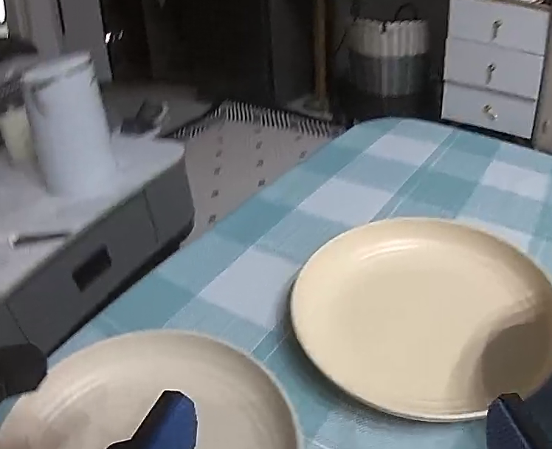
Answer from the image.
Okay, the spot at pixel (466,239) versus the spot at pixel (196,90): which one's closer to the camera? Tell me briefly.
I'd say the spot at pixel (466,239).

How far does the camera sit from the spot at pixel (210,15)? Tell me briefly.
It's 1.86 meters away.

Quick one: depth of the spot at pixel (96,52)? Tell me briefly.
Around 2.47 meters.

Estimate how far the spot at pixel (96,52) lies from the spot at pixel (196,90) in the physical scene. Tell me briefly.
Around 0.86 meters, point to point.

